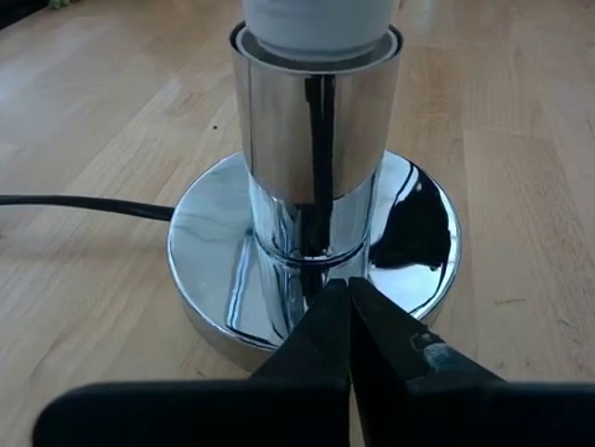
In this image, the depth of the surface at (x=460, y=307) is roughly 5.3 in.
The camera depth at the surface at (x=584, y=25) is 11.0 in.
Out of the surface at (x=422, y=361) and the surface at (x=521, y=97), the one further from the camera is the surface at (x=521, y=97).
In the real scene, the surface at (x=471, y=344) and the surface at (x=568, y=66) are separated by 8.3 in, point to point.
The camera depth at the surface at (x=567, y=311) is 5.2 in.
The estimated depth of the surface at (x=471, y=344) from the camera is 4.9 in.
The distance from the camera to the surface at (x=568, y=66) is 9.5 in.
